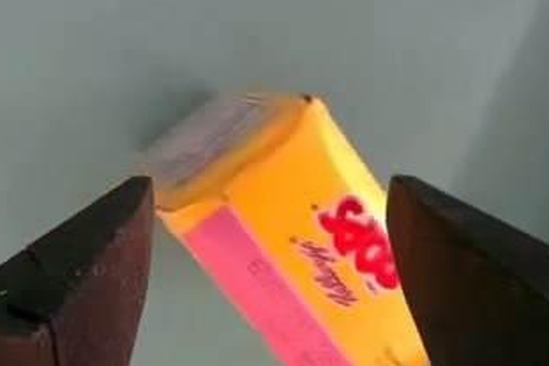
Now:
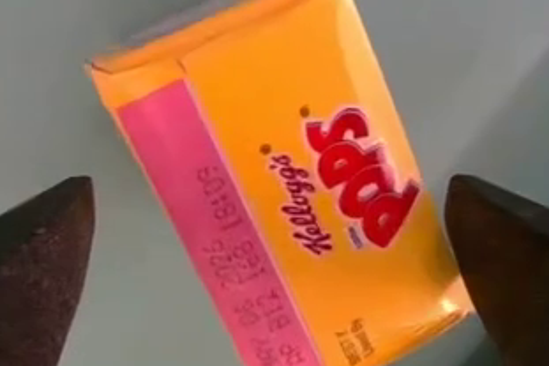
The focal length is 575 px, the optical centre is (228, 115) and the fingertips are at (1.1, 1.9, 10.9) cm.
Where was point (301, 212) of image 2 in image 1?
[329, 278]
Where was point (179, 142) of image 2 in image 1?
[231, 249]
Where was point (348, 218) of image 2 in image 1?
[363, 274]
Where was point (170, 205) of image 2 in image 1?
[235, 296]
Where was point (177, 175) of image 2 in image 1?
[235, 273]
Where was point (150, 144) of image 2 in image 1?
[211, 255]
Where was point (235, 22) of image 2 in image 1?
[251, 154]
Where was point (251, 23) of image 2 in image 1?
[263, 153]
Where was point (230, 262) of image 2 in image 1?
[285, 326]
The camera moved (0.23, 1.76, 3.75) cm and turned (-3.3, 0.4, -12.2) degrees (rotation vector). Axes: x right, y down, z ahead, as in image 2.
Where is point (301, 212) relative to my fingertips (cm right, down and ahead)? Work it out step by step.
Match in image 1: (329, 278)
Lens distortion: small
Without the rotation = (329, 278) rotated by (3.3, -0.4, 12.2) degrees = (291, 260)
Parallax in y = 260 − 212 = 48 px
Pixels from centre = 260 − 115 = 145 px
Depth = (focal length × move down − pixels from centre × move ahead) / parallax = (575 × 1.76 − 145 × 3.75) / 48 = (1012 − 543.75) / 48 = 468.25 / 48 = 9.8 cm
Right of the camera = (x − centre x) × depth / focal length = (301 − 228) × 9.8 / 575 = 1.2 cm
Down from the camera = (y − centre y) × depth / focal length = (212 − 115) × 9.8 / 575 = 1.7 cm
Offset = (right, down, depth) − fingertips = (1.2, 1.7, 9.8) − (1.1, 1.9, 10.9) = (0.1, -0.2, -1.1) cm
Would the fingertips close on that exact spot? yes
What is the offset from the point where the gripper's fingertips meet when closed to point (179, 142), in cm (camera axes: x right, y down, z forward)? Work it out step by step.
Match in image 1: (231, 249)
Lens distortion: small
Without the rotation = (231, 249) rotated by (3.3, -0.4, 12.2) degrees = (202, 212)
Parallax in y = 212 − 142 = 70 px
Pixels from centre = 212 − 115 = 97 px
Depth = (focal length × move down − pixels from centre × move ahead) / parallax = (575 × 1.76 − 97 × 3.75) / 70 = (1012 − 363.75) / 70 = 648.25 / 70 = 9.3 cm
Right of the camera = (x − centre x) × depth / focal length = (179 − 228) × 9.3 / 575 = -0.8 cm
Down from the camera = (y − centre y) × depth / focal length = (142 − 115) × 9.3 / 575 = 0.4 cm
Offset = (right, down, depth) − fingertips = (-0.8, 0.4, 9.3) − (1.1, 1.9, 10.9) = (-1.9, -1.5, -1.6) cm
Would the fingertips close on that exact spot? no
